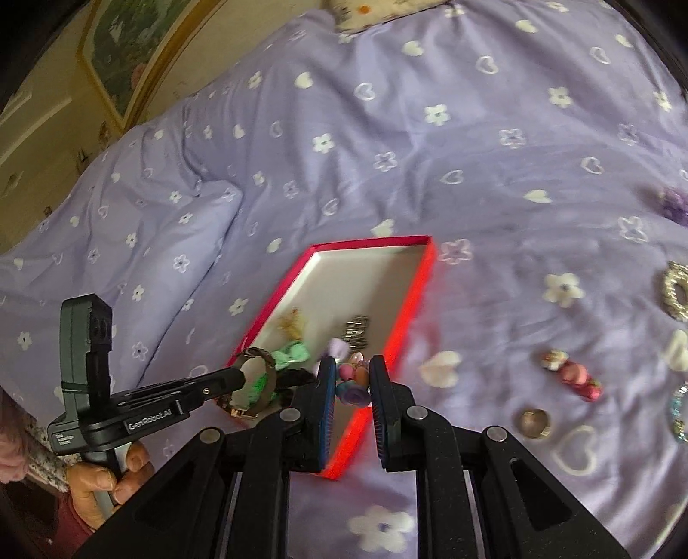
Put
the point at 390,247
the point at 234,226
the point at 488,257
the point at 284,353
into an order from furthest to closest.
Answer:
the point at 234,226 → the point at 390,247 → the point at 284,353 → the point at 488,257

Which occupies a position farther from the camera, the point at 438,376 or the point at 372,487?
the point at 438,376

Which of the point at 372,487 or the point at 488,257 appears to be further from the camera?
the point at 488,257

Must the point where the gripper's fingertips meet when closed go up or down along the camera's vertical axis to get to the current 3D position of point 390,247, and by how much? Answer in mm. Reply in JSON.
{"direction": "up", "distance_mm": 102}

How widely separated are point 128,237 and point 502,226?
2.981 feet

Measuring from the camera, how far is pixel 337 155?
486 millimetres

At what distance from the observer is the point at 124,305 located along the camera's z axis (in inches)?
19.57

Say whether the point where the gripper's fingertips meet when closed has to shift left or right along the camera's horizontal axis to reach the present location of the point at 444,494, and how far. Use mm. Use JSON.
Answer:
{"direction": "right", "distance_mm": 19}

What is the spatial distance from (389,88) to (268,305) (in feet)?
1.447

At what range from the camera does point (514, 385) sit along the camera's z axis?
0.170 metres

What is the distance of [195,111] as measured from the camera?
59.6cm

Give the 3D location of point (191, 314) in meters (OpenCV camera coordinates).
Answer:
(-0.361, 0.046, 0.531)

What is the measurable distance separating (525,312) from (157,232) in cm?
88.0

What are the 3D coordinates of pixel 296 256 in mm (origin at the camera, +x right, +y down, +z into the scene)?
(-97, -70, 474)

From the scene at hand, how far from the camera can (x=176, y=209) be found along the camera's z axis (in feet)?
2.387

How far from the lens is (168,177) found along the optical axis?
69.6 cm

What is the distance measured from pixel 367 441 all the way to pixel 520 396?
0.129 meters

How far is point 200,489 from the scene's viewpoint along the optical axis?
1.62 inches

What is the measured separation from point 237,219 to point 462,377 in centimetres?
71.2

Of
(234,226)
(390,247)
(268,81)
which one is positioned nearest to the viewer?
(390,247)

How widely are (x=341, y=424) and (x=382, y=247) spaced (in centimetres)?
23.7

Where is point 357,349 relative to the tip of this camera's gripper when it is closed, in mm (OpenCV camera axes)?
(7, 22, 148)

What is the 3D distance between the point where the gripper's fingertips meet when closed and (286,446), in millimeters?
67

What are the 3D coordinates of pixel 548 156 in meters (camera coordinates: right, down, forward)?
(0.313, -0.218, 0.286)

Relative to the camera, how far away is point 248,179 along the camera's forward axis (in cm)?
65.7

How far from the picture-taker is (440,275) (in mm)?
293

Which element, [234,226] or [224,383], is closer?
[224,383]
